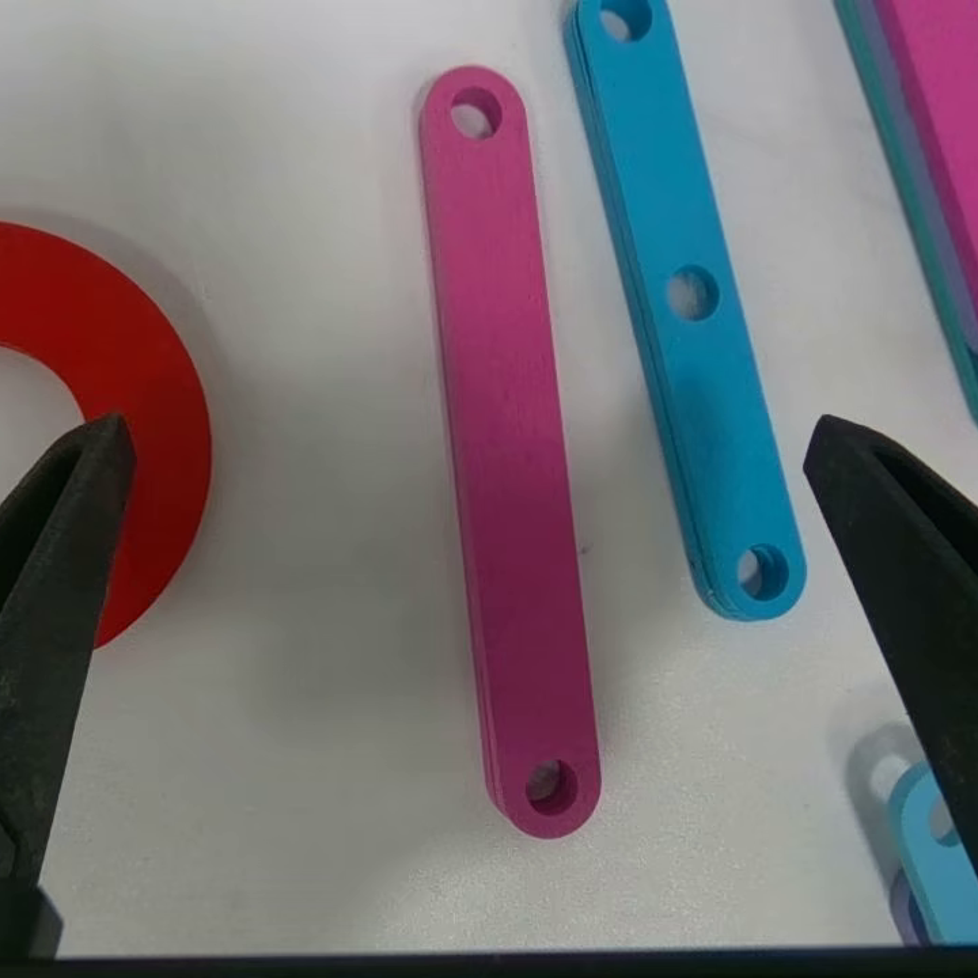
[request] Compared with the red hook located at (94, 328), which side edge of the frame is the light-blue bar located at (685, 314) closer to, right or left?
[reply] right
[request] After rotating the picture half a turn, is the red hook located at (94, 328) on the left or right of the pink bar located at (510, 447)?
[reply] right
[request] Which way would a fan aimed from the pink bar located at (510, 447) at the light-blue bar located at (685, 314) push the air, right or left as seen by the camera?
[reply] right
